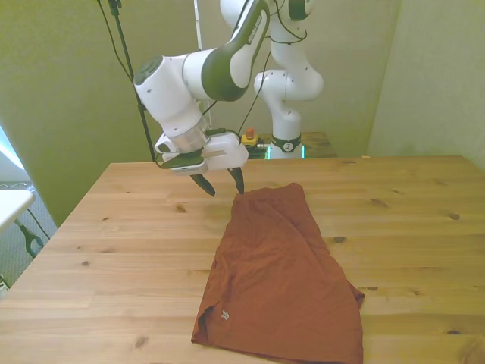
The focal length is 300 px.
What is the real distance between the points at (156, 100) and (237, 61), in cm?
16.3
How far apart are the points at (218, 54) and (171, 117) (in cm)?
14.2
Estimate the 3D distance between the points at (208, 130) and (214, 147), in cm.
3.6
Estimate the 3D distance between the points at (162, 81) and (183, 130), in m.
0.10
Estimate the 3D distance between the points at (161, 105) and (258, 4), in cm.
29.6
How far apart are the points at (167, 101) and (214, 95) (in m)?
0.09
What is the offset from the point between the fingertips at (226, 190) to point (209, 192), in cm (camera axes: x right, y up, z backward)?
-4.3, -0.4, -0.7
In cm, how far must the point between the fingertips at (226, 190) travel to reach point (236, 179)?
7.4
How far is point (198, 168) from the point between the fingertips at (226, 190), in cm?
10.4
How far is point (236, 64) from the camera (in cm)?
54.0
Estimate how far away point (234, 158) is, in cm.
63.8
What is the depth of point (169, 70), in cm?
54.1
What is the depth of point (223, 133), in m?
0.61
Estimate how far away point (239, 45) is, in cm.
55.7
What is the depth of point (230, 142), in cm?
61.2
